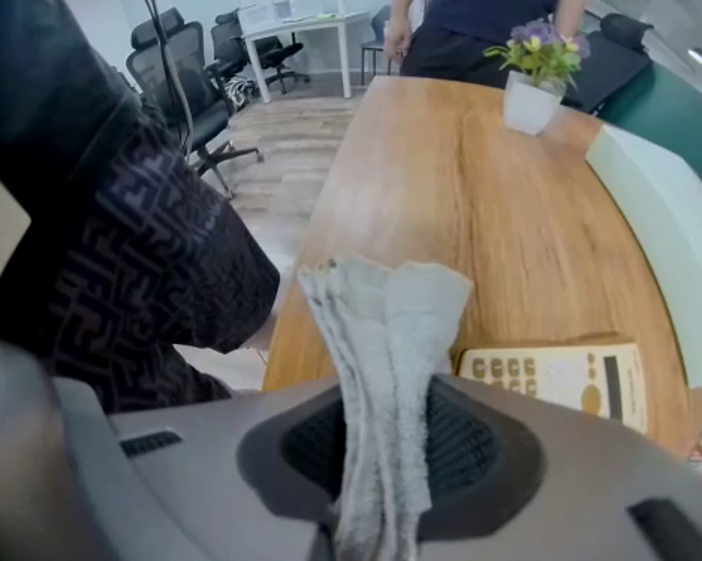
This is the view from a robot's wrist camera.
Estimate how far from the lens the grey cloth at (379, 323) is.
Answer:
Roughly 10.8 cm.
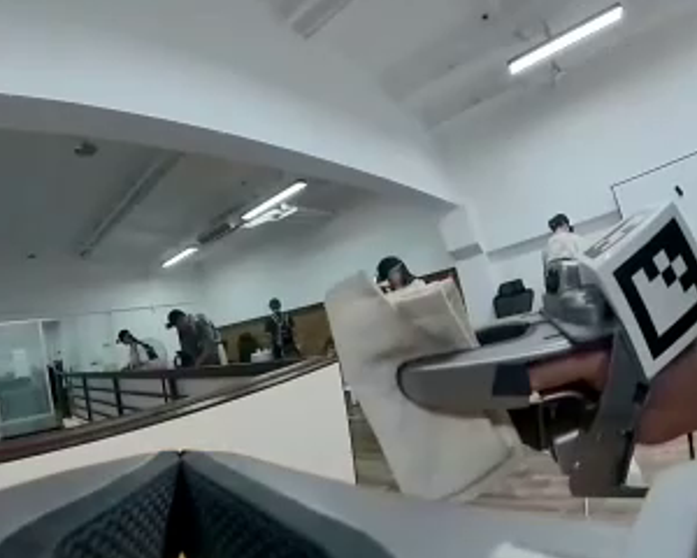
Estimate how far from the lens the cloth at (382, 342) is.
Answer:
Roughly 22.8 cm.
